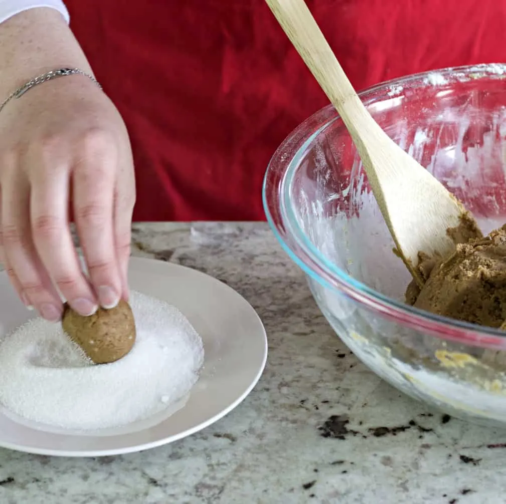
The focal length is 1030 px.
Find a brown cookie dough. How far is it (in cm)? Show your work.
Pixel: (102, 332)
Edges: (63, 327), (135, 335)
Span in the image = √((135 − 63)² + (335 − 327)²) = 72 px
Actual span ≈ 3.7 cm
Distance from the camera = focal length × actual span ÷ span in the image = 1030 × 3.7 ÷ 72 = 52.9 cm
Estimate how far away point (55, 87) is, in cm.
52.8
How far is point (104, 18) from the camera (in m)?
0.690
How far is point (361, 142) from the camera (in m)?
0.536
